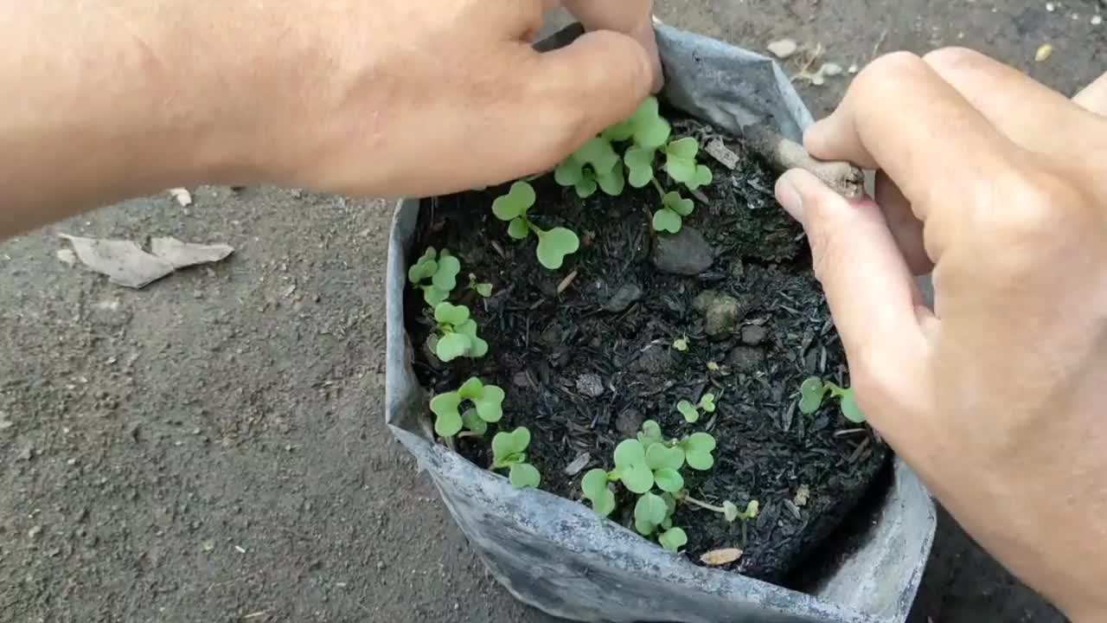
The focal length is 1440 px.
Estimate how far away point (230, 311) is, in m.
0.63
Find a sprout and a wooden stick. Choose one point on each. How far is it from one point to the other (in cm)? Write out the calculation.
Sprout: pixel (524, 226), depth ≈ 47.0 cm
Wooden stick: pixel (805, 161), depth ≈ 44.1 cm
Difference in the image plane ≈ 8.9 cm
Depth difference = 47.0 - 44.1 = 2.9 cm
Straight-line distance = sqrt(difference in the image plane^2 + depth difference^2) = sqrt(8.9^2 + 2.9^2) = 9.4 cm
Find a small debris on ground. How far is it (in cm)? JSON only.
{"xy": [141, 260], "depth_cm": 63.0}
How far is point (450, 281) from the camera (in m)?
0.46
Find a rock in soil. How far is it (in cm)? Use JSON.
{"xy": [682, 253], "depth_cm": 47.9}
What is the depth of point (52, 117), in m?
0.37
